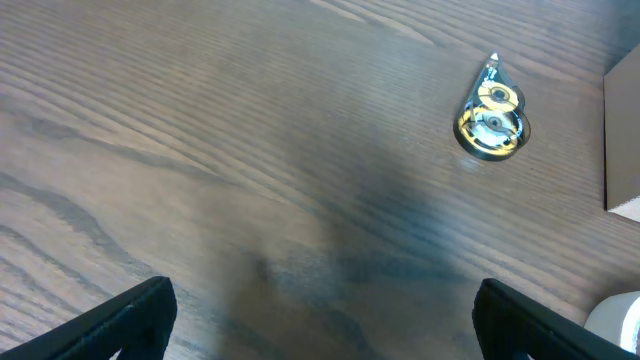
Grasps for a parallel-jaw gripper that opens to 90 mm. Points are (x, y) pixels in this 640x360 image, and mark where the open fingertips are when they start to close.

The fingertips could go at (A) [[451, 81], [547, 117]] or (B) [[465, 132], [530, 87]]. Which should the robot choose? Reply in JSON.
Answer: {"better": "A", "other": "finger_hits_object"}

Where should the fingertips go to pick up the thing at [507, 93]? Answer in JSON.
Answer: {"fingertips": [[478, 68], [511, 166]]}

